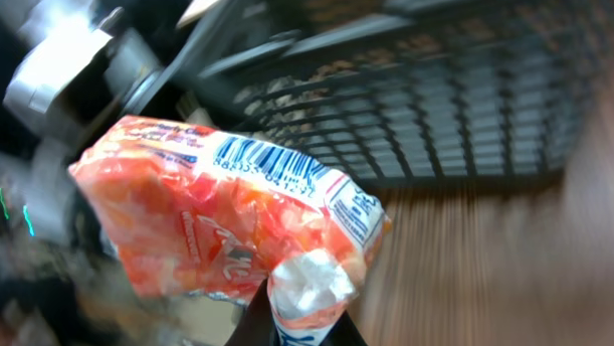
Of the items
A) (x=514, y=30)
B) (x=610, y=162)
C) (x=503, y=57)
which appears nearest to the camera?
(x=514, y=30)

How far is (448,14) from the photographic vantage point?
22.8 cm

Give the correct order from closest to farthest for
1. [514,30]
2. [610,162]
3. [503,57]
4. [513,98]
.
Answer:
[514,30] → [503,57] → [513,98] → [610,162]

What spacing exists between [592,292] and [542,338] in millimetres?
64

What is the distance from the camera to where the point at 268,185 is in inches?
3.15

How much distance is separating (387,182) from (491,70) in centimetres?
21.4

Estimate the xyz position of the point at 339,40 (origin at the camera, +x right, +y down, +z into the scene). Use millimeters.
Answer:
(26, -107, 265)

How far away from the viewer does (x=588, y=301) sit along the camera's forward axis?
30.4 cm

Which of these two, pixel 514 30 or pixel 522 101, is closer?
pixel 514 30

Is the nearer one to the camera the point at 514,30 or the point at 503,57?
the point at 514,30

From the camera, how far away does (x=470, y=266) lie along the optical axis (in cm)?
36.5

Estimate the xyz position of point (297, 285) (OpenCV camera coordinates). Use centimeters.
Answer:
(-0.2, 2.3, 6.6)

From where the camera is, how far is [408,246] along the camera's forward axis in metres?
0.41

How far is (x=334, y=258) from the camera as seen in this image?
6.7 centimetres

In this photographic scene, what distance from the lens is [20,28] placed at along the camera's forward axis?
208 millimetres

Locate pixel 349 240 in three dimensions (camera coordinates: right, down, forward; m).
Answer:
(0.009, 0.015, 0.070)

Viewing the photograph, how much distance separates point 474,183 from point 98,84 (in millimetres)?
407

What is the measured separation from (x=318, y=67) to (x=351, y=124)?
83 millimetres

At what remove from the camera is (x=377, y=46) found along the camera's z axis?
0.26m

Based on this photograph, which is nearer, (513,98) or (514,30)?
(514,30)

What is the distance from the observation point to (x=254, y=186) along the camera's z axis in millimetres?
80

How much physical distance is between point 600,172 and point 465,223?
0.487ft

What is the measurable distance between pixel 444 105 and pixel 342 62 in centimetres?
10.5
